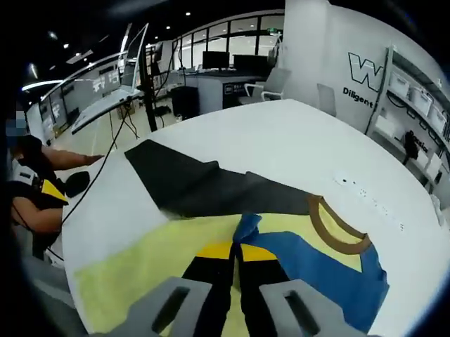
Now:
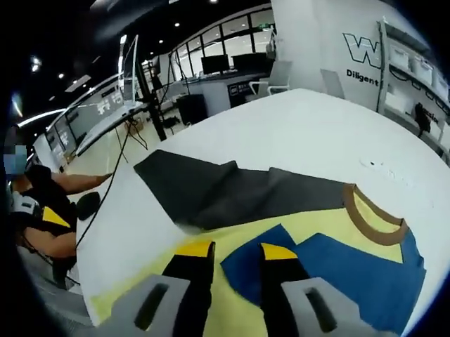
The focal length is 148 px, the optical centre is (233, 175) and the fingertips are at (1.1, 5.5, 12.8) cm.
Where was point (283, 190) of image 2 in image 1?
[256, 192]
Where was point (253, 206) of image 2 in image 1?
[228, 203]
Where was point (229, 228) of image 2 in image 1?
[206, 218]
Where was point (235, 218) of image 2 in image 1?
[212, 211]
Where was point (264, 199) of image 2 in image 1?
[238, 197]
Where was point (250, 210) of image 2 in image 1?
[226, 206]
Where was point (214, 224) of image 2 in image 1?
[193, 213]
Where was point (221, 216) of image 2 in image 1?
[199, 207]
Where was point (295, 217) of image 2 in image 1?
[263, 217]
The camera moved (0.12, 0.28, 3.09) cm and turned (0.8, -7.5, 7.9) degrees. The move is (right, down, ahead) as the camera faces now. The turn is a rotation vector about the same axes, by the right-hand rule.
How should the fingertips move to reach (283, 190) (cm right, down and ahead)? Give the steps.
Match in image 1: (256, 192)
Lens distortion: small
Without the rotation = (256, 192) rotated by (-0.8, 7.5, -7.9) degrees = (279, 190)
Shift in x = 279 - 283 = -4 px, too small to triangulate
Estimated depth ≈ 19.2 cm
Right of the camera ≈ 6.7 cm
Down from the camera ≈ 2.0 cm
From the fingertips = (right, down, depth) - fingertips = (6.7, 2.0, 19.2) - (1.1, 5.5, 12.8) = (5.6, -3.5, 6.4) cm
Would the fingertips close on that exact spot? no
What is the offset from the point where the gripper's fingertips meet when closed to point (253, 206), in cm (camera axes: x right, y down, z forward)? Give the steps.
Match in image 1: (228, 203)
Lens distortion: small
Without the rotation = (228, 203) rotated by (-0.8, 7.5, -7.9) degrees = (251, 204)
Shift in x = 251 - 253 = -2 px, too small to triangulate
Estimated depth ≈ 17.8 cm
Right of the camera = (x - centre x) × depth / focal length = (253 - 233) × 17.8 / 148 = 2.4 cm
Down from the camera = (y - centre y) × depth / focal length = (206 - 175) × 17.8 / 148 = 3.7 cm
From the fingertips = (right, down, depth) - fingertips = (2.4, 3.7, 17.8) - (1.1, 5.5, 12.8) = (1.3, -1.8, 5.0) cm
Would the fingertips close on that exact spot? no
